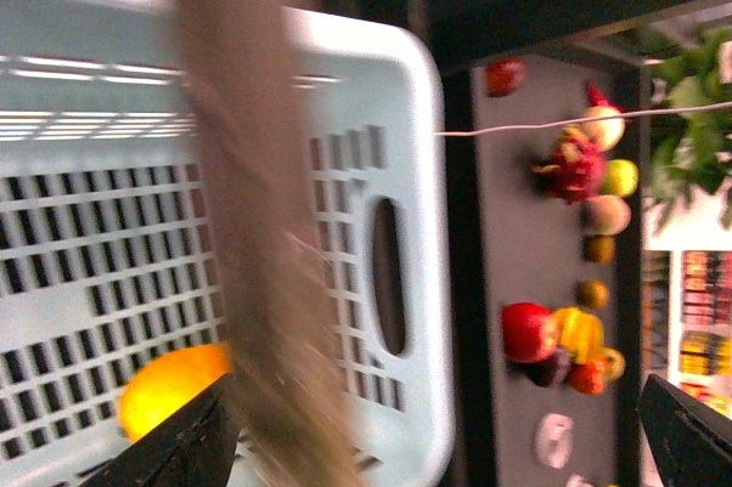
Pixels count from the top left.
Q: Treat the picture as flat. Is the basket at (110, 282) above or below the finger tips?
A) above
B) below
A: A) above
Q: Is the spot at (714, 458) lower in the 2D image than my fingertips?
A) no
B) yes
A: B) yes
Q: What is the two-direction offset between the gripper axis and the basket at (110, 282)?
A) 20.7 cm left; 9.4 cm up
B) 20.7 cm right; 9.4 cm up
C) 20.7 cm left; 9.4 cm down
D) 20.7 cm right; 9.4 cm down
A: C) 20.7 cm left; 9.4 cm down
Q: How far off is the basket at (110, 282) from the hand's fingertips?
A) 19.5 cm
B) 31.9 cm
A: B) 31.9 cm
